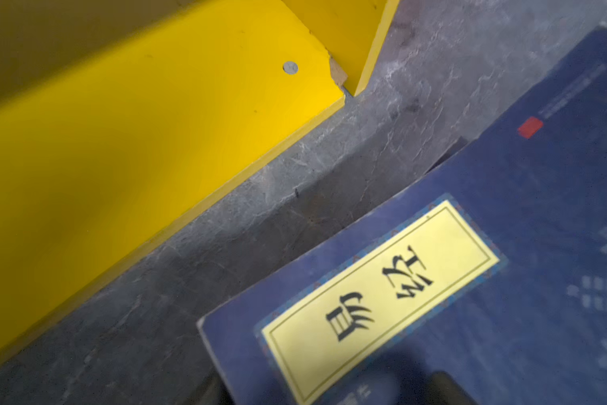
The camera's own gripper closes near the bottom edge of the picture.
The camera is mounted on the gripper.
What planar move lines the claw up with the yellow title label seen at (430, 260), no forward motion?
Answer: Translate 0.044 m to the right and 0.032 m up.
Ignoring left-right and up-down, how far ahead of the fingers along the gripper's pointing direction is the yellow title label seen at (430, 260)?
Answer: Estimated 0.029 m.
